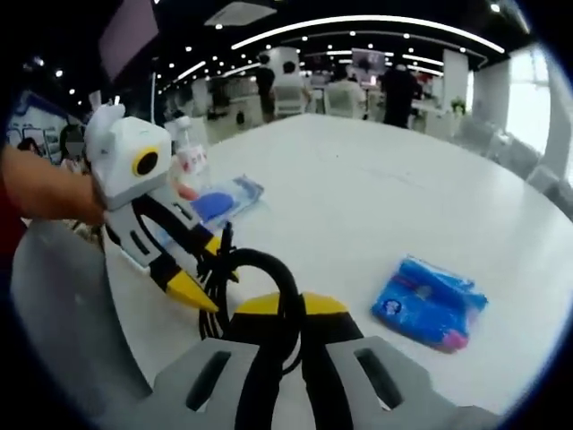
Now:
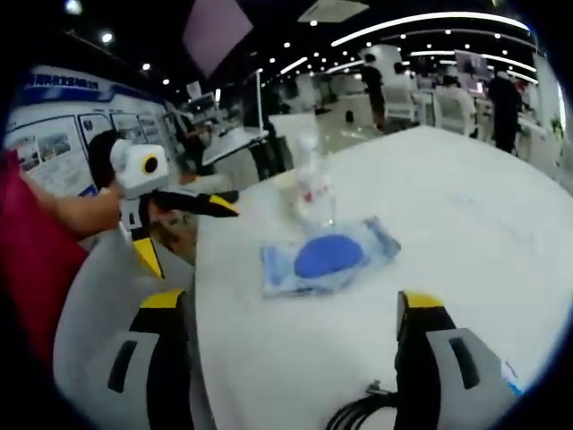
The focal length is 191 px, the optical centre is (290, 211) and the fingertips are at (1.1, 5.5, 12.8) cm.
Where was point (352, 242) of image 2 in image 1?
[224, 195]
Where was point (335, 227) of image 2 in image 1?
[211, 188]
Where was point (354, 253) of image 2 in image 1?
[227, 202]
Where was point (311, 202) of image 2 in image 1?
[188, 171]
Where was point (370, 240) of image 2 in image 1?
[238, 191]
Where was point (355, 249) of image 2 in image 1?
[227, 199]
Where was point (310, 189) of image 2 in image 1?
[186, 159]
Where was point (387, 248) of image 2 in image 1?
[253, 193]
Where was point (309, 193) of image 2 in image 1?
[186, 162]
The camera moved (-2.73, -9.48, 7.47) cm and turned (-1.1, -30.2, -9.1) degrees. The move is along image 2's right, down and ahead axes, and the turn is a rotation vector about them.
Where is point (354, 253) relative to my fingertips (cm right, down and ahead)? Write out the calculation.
In image 1: (227, 202)
Lens distortion: too large to triangulate
Estimated depth: about 28.1 cm
Right of the camera: about 10.1 cm
Down from the camera: about 6.7 cm
From the fingertips = (right, down, depth) - fingertips = (10.1, 6.7, 28.1) - (1.1, 5.5, 12.8) = (9.0, 1.2, 15.3) cm
Would closing now pinch that exact spot? no
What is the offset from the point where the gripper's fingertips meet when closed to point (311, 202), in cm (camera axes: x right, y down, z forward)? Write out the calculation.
In image 1: (188, 171)
Lens distortion: too large to triangulate
Estimated depth: about 32.8 cm
Right of the camera = (x - centre x) * depth / focal length = (311 - 290) * 32.8 / 191 = 3.6 cm
Down from the camera = (y - centre y) * depth / focal length = (202 - 211) * 32.8 / 191 = -1.5 cm
From the fingertips = (right, down, depth) - fingertips = (3.6, -1.5, 32.8) - (1.1, 5.5, 12.8) = (2.5, -7.0, 20.0) cm
Would closing now pinch that exact spot? no
